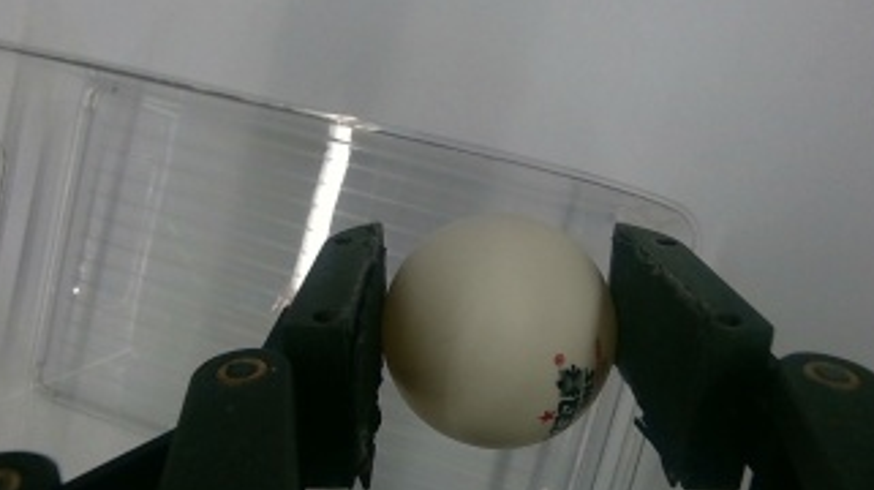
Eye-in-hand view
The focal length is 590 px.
1. Find the true width of the white ball.
0.033 m.
2. Estimate depth: the white ball.
0.076 m.
